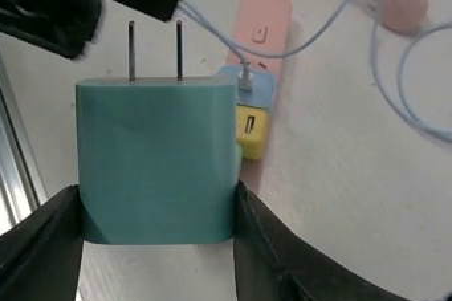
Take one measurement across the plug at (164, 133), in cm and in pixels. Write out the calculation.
True span ≈ 4.0 cm
Opposite edges: (77, 133), (233, 133)
Span in the image = 233 − 77 = 156 px
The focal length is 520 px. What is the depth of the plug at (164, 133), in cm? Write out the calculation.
Depth = focal length × true span / span in the image = 520 × 4.0 / 156 = 13.3 cm
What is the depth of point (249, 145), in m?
0.346
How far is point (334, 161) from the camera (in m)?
0.406
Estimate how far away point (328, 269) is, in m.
0.089
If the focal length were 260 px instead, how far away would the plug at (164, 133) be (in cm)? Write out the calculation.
Depth = focal length × true span / span in the image = 260 × 4.0 / 156 = 6.7 cm
